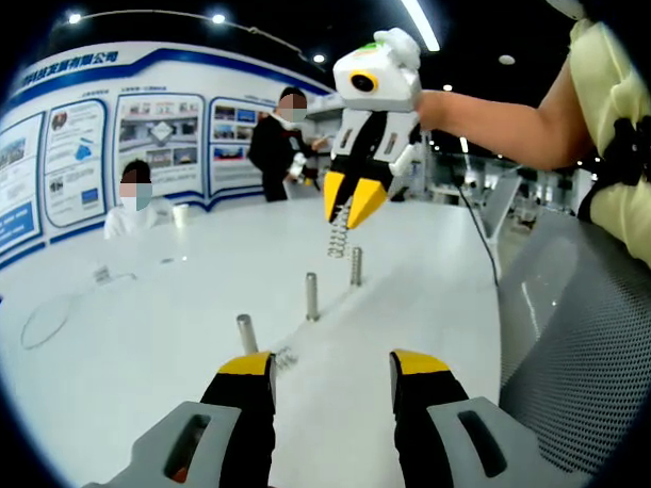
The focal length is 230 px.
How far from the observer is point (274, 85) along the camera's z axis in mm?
2298

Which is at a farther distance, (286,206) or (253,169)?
(253,169)

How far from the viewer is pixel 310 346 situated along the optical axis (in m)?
0.21

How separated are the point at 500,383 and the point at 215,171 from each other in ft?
8.25

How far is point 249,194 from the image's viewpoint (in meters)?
2.48

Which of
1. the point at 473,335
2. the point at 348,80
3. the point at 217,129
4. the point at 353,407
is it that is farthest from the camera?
the point at 217,129

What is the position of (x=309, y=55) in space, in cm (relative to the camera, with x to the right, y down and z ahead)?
(-23.5, -266.4, 237.2)

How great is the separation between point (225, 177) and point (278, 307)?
90.75 inches

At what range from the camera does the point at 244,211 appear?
1047 millimetres

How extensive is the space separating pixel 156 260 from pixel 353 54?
543mm

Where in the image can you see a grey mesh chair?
(579, 338)

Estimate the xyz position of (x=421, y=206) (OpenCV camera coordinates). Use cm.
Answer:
(57.9, -23.1, 126.9)

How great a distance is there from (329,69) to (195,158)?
2.65m

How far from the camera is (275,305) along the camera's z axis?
283mm

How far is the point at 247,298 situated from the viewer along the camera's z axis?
0.970 ft

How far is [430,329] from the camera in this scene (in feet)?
0.74

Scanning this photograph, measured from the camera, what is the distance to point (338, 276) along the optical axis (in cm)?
37.0

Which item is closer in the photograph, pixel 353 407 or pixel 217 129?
pixel 353 407
